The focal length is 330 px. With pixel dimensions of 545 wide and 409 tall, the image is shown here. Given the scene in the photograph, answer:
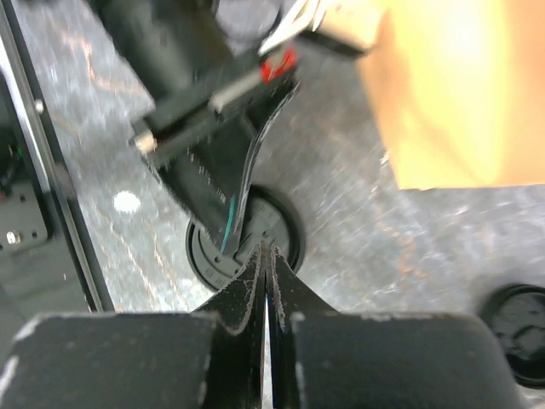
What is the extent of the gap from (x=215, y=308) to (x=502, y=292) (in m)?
0.324

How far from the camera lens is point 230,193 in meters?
0.214

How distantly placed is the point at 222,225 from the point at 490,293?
0.281 meters

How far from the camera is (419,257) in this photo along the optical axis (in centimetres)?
33.2

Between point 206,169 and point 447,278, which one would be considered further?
point 447,278

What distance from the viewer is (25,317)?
0.354 metres

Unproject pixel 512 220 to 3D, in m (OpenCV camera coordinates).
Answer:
(0.239, 0.015, 0.326)

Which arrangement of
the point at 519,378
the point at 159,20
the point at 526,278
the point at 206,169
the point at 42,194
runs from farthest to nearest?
the point at 42,194, the point at 526,278, the point at 519,378, the point at 206,169, the point at 159,20

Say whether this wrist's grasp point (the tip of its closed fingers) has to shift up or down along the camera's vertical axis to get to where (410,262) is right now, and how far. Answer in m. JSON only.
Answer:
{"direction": "down", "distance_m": 0.037}

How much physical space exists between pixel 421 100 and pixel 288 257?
138 mm

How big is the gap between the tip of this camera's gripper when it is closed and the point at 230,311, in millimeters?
73

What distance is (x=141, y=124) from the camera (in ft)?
0.543

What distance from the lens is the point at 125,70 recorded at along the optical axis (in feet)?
1.149

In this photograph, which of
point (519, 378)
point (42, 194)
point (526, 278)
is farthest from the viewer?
point (42, 194)

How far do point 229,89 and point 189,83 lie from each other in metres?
0.022

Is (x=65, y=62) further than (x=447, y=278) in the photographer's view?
Yes

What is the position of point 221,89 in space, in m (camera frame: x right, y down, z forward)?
(-0.025, -0.060, 0.172)

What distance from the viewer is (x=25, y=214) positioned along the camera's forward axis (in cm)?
34.5

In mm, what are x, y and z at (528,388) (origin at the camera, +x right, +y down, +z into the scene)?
(230, 163, 295)

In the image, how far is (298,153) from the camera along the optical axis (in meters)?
0.339

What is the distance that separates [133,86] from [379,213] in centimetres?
28.8

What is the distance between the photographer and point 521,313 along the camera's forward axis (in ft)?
1.030

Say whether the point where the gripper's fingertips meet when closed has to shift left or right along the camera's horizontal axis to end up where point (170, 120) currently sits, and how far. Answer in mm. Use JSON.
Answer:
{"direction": "left", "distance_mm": 49}

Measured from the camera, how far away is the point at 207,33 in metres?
0.177

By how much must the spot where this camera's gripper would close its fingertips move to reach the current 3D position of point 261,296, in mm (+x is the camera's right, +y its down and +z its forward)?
(-1, 4, -57)

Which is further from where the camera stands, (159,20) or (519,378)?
(519,378)

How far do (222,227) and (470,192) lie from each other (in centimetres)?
25.5
